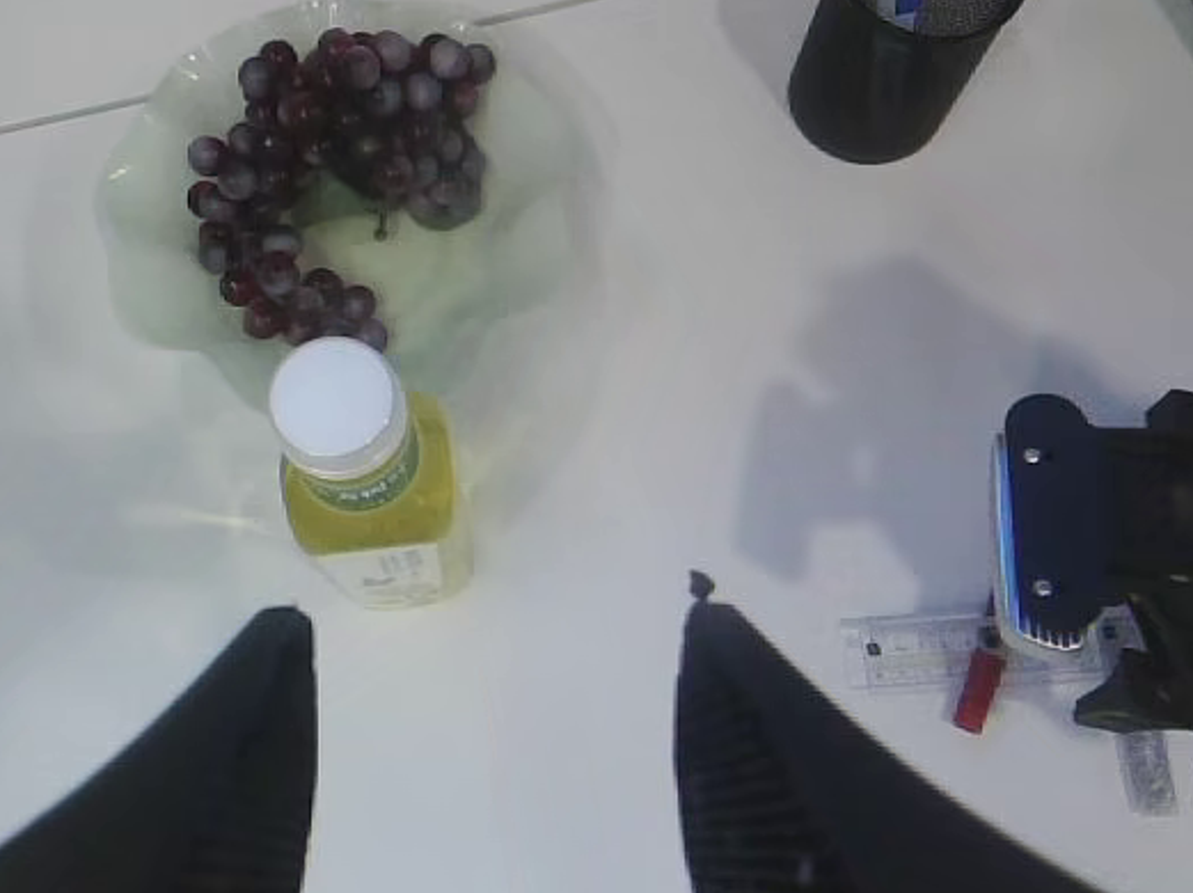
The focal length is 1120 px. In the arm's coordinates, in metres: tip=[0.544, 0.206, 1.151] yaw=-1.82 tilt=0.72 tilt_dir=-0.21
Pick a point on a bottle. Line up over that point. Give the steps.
Bottle: at (369, 491)
Spot straight below the gripper: (512, 780)
Error right in the picture ≈ -0.045 m
Error up in the picture ≈ 0.083 m
Picture right, in the arm's axes = (cos(yaw), sin(yaw)) = (cos(-1.82), sin(-1.82)) = (-0.247, -0.969)
Picture up, in the arm's axes = (-sin(yaw), cos(yaw)) = (0.969, -0.247)
Move = error right * picture right + error up * picture up = -0.045 * (-0.247, -0.969) + 0.083 * (0.969, -0.247) = (0.092, 0.023) m
Goal = tip + move = (0.544, 0.206) + (0.092, 0.023) = (0.636, 0.229) m
Distance to move = sqrt(0.092^2 + 0.023^2) = 0.095 m
Lined up already (within 0.02 m)? 0.095 >= 0.02, so no
